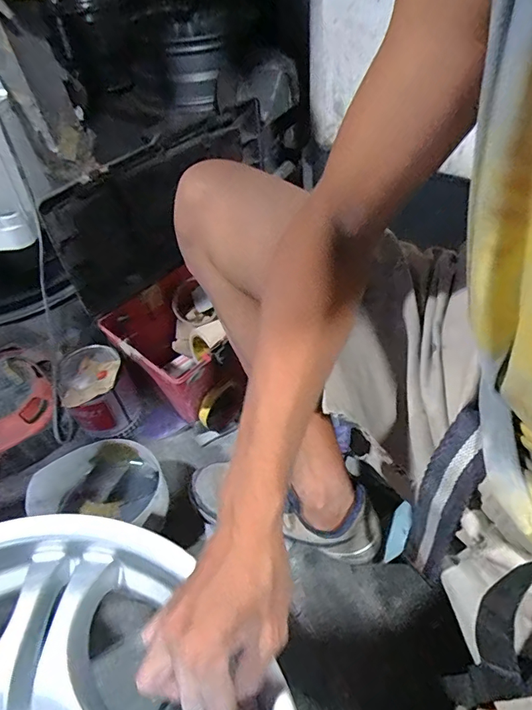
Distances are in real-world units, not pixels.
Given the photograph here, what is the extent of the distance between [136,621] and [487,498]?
0.490m

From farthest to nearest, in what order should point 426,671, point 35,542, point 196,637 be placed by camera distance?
point 426,671, point 35,542, point 196,637

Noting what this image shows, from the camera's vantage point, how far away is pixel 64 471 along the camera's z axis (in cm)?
61.4

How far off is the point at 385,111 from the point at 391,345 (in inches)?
7.97

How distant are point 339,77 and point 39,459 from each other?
0.712 m

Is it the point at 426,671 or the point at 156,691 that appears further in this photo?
the point at 426,671

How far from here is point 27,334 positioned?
3.089ft

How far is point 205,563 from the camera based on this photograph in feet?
1.026

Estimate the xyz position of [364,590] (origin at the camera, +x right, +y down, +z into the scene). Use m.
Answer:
(0.124, 0.296, 0.569)

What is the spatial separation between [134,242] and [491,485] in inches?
24.26

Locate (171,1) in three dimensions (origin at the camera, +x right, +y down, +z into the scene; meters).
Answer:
(-0.268, -1.001, 1.282)

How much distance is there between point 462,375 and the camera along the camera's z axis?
348 millimetres

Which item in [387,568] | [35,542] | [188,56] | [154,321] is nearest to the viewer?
[35,542]

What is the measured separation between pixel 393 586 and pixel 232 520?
1.188 ft

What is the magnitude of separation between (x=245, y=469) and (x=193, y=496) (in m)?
0.354

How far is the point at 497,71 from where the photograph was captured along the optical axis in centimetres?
19.7

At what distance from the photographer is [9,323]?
36.72 inches

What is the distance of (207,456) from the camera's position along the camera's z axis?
714mm

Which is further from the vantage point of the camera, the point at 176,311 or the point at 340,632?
the point at 176,311

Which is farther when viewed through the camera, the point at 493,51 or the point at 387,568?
the point at 387,568

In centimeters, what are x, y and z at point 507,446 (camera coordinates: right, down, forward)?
(15.6, 5.9, 29.2)

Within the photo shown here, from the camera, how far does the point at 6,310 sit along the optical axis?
91.9 cm

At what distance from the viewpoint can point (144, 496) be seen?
2.127ft
